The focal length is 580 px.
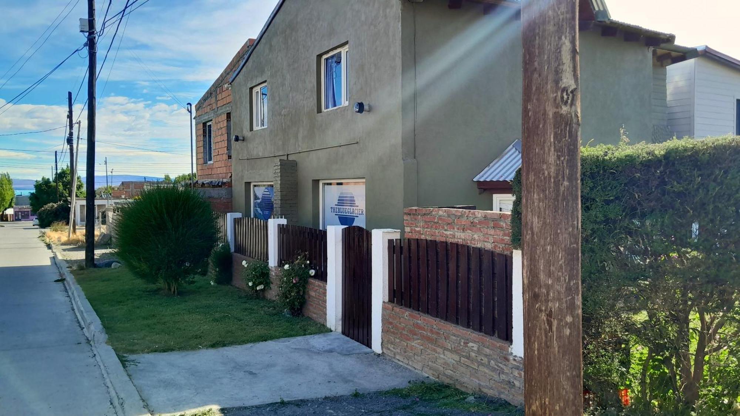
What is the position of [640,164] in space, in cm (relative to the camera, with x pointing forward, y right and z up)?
(418, 194, 31)

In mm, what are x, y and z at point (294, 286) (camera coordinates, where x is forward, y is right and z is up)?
(9508, -1231, -1270)

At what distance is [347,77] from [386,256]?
4.69 metres

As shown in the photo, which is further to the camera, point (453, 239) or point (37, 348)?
point (37, 348)

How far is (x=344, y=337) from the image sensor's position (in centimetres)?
825

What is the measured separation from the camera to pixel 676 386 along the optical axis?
4.26m

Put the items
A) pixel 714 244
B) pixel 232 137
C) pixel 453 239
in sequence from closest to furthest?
1. pixel 714 244
2. pixel 453 239
3. pixel 232 137

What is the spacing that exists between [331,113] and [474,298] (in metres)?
6.23

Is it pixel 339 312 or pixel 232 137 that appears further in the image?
pixel 232 137

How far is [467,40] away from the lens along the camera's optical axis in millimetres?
9719

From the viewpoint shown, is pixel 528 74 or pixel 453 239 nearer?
pixel 528 74

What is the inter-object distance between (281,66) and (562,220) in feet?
36.1

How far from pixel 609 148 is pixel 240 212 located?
12459 millimetres

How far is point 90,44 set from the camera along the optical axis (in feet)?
57.5

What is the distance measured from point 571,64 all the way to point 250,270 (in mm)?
9092

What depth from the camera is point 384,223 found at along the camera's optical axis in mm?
9688

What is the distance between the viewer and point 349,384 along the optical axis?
6.27 meters

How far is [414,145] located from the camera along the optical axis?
920cm

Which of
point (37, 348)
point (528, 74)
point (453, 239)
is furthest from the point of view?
point (37, 348)

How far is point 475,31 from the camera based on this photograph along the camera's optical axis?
9789mm

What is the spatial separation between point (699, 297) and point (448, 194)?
19.0 feet

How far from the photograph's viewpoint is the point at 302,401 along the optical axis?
18.7 feet

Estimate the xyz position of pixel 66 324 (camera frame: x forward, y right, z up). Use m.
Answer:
(9.56, -4.97, -1.91)
